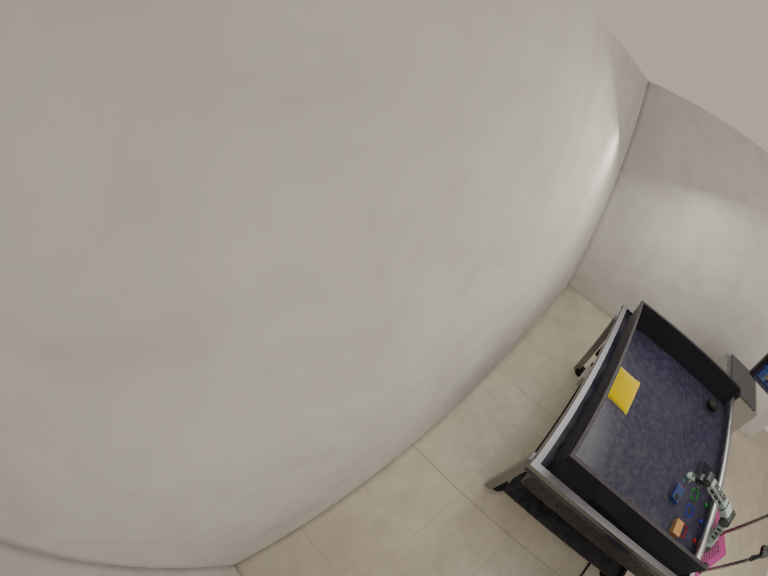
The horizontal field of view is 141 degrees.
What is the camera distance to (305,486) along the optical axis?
4.264 ft

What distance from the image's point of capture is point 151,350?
15.51 inches

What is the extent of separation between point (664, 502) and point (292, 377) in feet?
8.294

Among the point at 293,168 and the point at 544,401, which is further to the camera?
the point at 544,401

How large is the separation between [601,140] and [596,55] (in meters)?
0.797

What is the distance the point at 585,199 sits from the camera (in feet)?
6.283

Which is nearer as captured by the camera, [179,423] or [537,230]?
[179,423]

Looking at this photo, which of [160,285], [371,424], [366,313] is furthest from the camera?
[371,424]

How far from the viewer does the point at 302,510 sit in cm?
159.4

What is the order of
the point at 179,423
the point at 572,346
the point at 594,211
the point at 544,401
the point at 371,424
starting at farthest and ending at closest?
the point at 572,346 → the point at 544,401 → the point at 594,211 → the point at 371,424 → the point at 179,423

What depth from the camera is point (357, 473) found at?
1.834m

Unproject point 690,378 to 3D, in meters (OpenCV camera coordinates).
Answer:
(2.873, 0.848, 1.833)

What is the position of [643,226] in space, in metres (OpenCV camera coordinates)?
(3.060, -0.725, 2.748)

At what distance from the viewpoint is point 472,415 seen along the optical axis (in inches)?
105.26

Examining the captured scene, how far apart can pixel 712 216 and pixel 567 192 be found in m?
2.603

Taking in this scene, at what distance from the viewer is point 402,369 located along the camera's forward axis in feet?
3.821

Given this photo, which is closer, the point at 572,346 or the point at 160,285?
the point at 160,285

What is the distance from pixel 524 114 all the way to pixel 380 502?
2.628 metres

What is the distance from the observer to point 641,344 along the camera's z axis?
2.143 m

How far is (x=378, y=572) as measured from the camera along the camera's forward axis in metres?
1.664

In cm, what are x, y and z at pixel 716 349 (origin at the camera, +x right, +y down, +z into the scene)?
(422.2, 78.1, 228.9)

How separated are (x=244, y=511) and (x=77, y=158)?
140.1 centimetres

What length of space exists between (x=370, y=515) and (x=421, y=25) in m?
2.758
